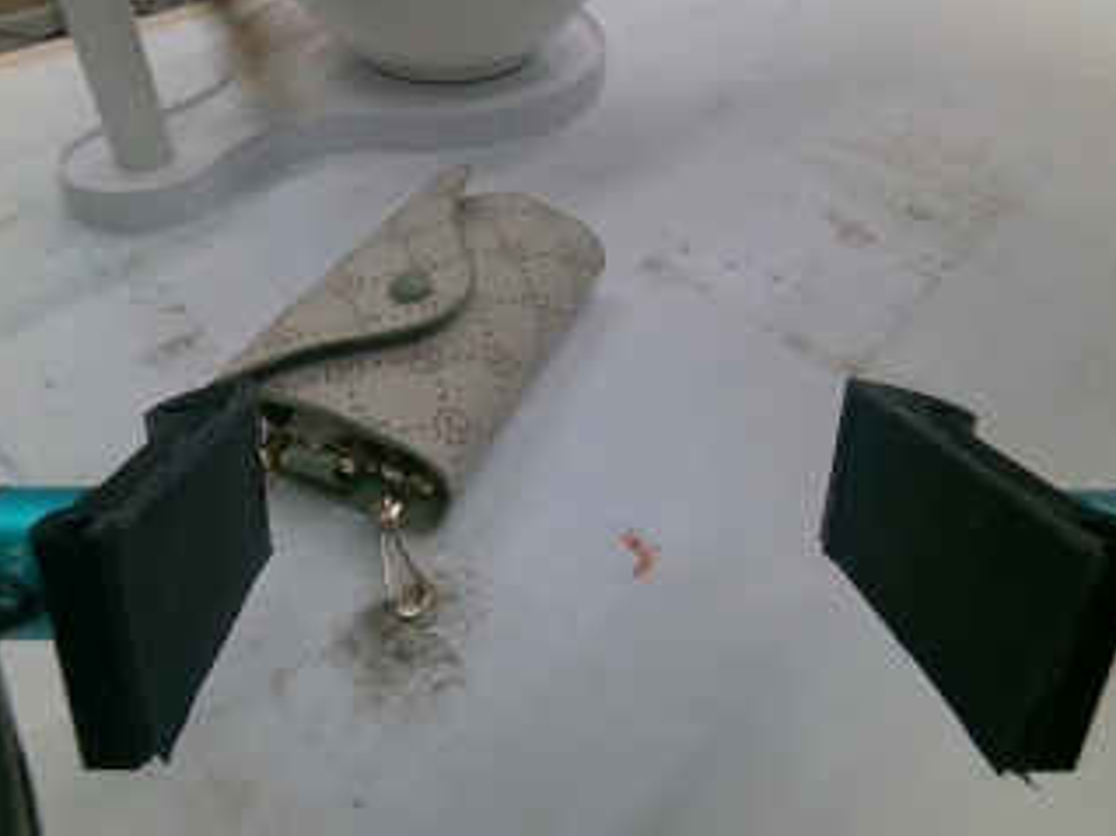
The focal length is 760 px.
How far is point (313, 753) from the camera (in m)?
0.14
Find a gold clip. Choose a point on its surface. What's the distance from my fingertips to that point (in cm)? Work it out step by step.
Where the fingertips would meet: at (544, 466), depth ≈ 11.4 cm
Gold clip: at (411, 603), depth ≈ 16.0 cm
Forward = object depth − fingertip depth = 16.0 − 11.4 = 4.6 cm
Right of the fingertips ≈ -2.4 cm
Down from the fingertips ≈ 3.2 cm
Distance = √(forward² + right² + down²) = √(4.6² + (-2.4)² + 3.2²) = 6.1 cm
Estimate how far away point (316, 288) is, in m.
0.19
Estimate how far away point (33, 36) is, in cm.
194.1
